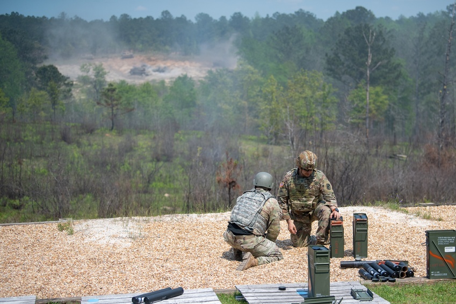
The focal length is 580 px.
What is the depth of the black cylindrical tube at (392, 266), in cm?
848.4
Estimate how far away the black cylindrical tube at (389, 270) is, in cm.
833.6
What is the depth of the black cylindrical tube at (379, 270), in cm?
843.0
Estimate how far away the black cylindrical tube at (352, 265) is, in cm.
898.4
